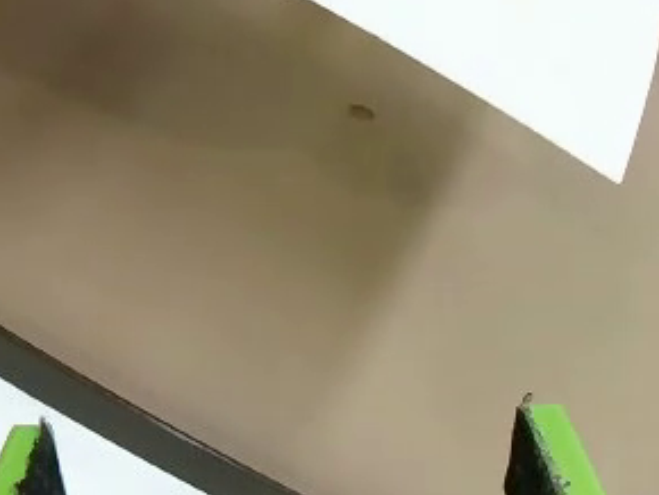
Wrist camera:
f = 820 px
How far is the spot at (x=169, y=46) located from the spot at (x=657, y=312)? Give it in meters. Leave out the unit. 0.363
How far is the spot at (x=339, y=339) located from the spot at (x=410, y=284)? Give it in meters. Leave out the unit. 0.056
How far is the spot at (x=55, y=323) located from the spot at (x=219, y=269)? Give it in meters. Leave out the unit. 0.093
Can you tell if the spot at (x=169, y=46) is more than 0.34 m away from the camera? yep
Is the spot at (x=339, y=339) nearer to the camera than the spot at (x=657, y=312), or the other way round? spot at (x=339, y=339)
